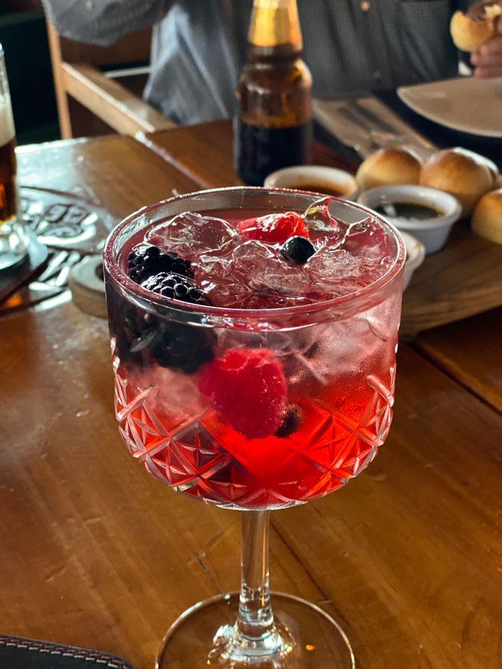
Question: What's the real length of the white dipping bowl located at column 417, row 196, longest dimension?
Answer: 5.7 centimetres.

Question: Is the ice cube located at column 191, row 234 farther from the camera than the bread roll located at column 459, row 176, or is it the other way around?
Answer: The bread roll.

Question: What is the length of the bread roll located at column 459, row 176 at its widest or tallest, whichever is longer?
Answer: 4.5 centimetres.

